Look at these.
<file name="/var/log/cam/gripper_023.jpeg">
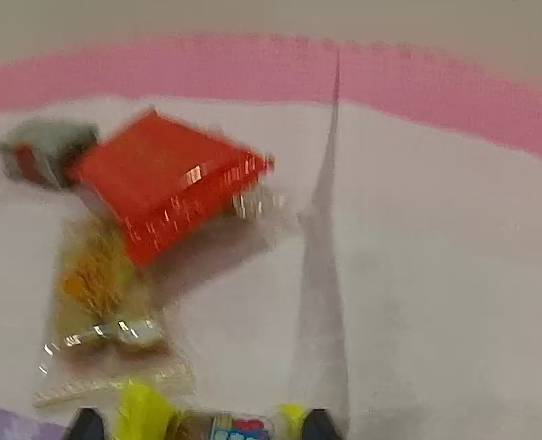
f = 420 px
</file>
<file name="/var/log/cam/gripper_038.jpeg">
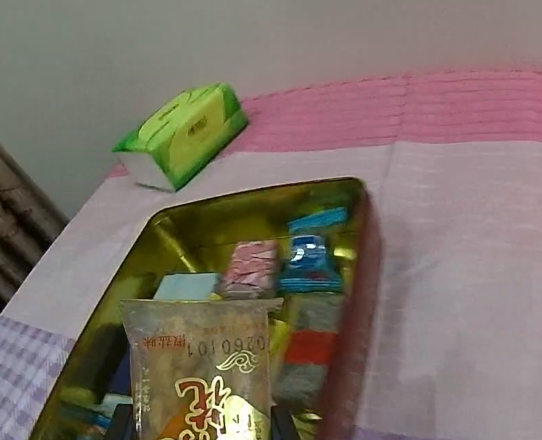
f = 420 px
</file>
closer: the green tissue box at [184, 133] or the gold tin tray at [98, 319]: the gold tin tray
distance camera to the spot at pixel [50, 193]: 99.2 centimetres
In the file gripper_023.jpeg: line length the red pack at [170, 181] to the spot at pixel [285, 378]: 8.4 centimetres
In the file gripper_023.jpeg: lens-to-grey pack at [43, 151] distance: 20.4 centimetres
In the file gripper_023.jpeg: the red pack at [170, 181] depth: 15.8 centimetres
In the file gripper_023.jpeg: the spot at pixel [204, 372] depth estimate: 13.5 centimetres
